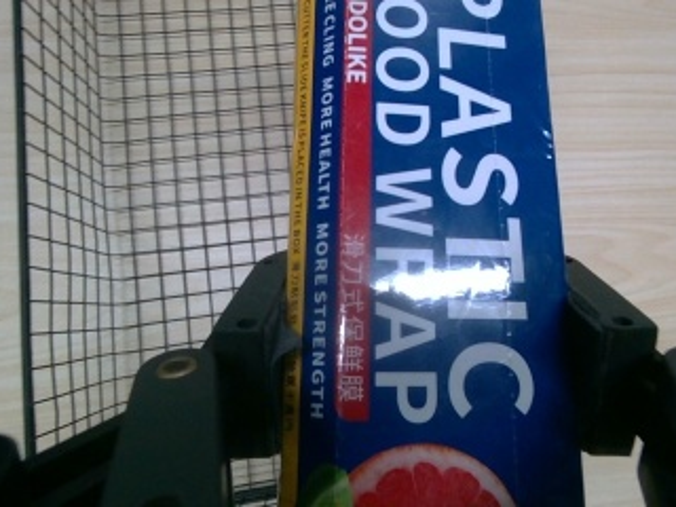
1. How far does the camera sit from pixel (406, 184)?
8.3 centimetres
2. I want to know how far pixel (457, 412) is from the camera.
7.4 centimetres
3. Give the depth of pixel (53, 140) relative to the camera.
27.2 centimetres
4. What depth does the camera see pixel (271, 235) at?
26.8 centimetres
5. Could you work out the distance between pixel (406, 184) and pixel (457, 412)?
4.1 centimetres
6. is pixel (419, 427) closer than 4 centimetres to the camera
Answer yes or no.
no
